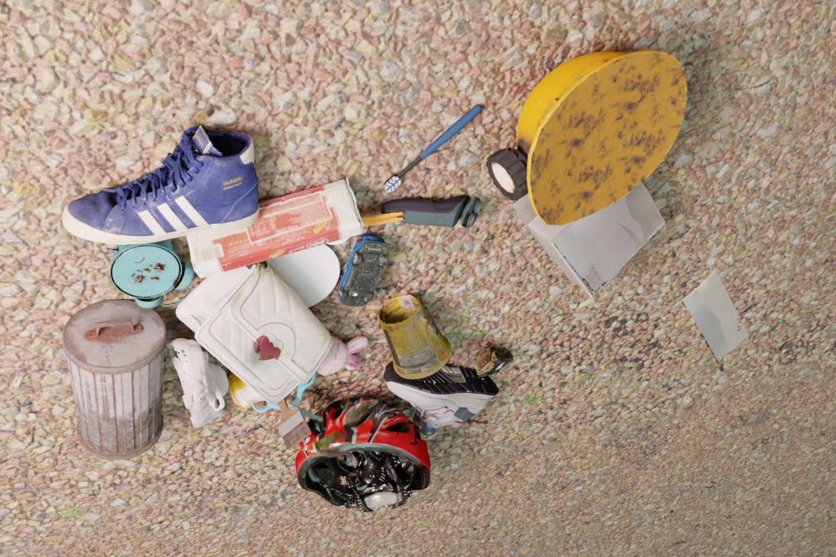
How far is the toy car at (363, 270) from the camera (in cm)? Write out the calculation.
Edge pixels: (378, 236), (348, 306)
True size parallel to the image plane ≈ 11.0 cm
Apparent size = √((378 - 348)² + (306 - 236)²) = 76 px
Focal length ≈ 740 px
Depth = focal length · true size / apparent size = 740 · 11.0 / 76 = 107.1 cm
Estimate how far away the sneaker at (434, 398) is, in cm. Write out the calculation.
Edge pixels: (385, 383), (498, 389)
True size parallel to the image plane ≈ 19.5 cm
Apparent size = √((498 - 385)² + (389 - 383)²) = 113 px
Depth = focal length · true size / apparent size = 740 · 19.5 / 113 = 127.7 cm
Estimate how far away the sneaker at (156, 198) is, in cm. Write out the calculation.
Edge pixels: (62, 216), (258, 180)
True size parallel to the image plane ≈ 23.3 cm
Apparent size = √((258 - 62)² + (216 - 180)²) = 199 px
Depth = focal length · true size / apparent size = 740 · 23.3 / 199 = 86.6 cm
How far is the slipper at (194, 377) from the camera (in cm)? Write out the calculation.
Edge pixels: (182, 338), (207, 424)
True size parallel to the image plane ≈ 12.8 cm
Apparent size = √((207 - 182)² + (424 - 338)²) = 90 px
Depth = focal length · true size / apparent size = 740 · 12.8 / 90 = 105.2 cm
